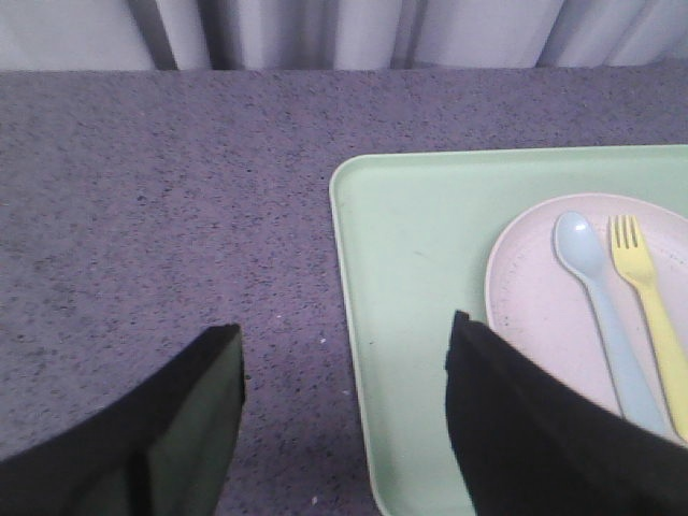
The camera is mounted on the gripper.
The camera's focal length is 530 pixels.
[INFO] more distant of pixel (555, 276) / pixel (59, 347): pixel (555, 276)
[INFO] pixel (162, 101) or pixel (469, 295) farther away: pixel (162, 101)
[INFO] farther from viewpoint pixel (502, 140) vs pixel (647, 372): pixel (502, 140)
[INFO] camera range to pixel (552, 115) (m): 0.479
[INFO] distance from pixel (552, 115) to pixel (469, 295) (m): 0.211
